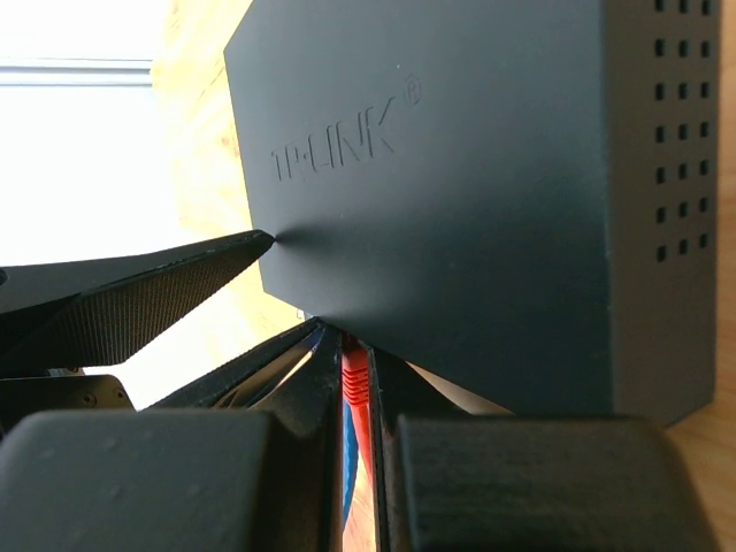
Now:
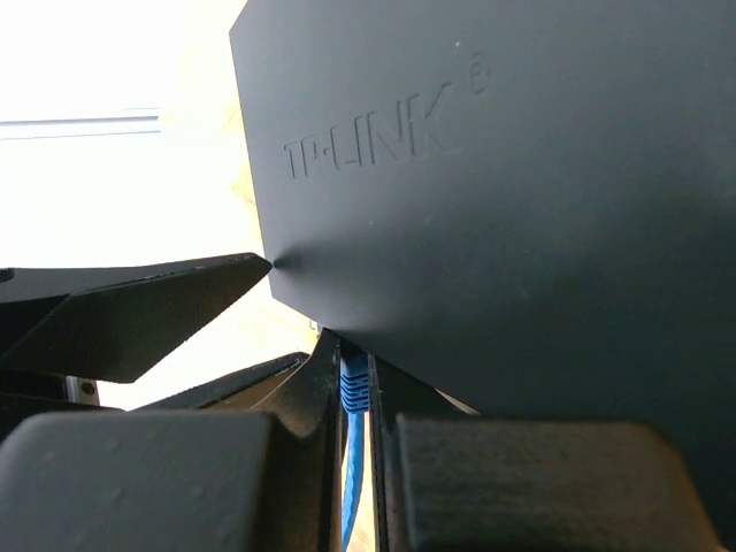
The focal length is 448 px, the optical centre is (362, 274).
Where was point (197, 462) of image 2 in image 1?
on the gripper
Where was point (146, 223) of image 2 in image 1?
[135, 183]
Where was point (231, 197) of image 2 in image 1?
[218, 155]
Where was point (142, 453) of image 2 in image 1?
on the gripper
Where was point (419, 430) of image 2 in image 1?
on the gripper
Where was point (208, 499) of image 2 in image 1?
on the gripper
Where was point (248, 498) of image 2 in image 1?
on the gripper
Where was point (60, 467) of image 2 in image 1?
on the gripper
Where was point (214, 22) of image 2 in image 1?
out of view
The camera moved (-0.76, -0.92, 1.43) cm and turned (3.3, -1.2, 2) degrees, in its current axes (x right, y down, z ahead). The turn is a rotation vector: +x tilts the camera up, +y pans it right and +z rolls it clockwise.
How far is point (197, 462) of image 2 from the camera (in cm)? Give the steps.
Match in image 1: it moves with the camera, so can't triangulate
Estimated depth ≈ 3.1 cm
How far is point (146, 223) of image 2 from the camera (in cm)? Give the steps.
Match in image 1: (135, 183)
Lens distortion: small
With the camera's turn undone = (135, 183) rotated by (-3.3, 1.2, -2) degrees = (146, 218)
Disparity in y = 218 - 223 = -5 px, too small to triangulate
Estimated depth ≈ 64.7 cm
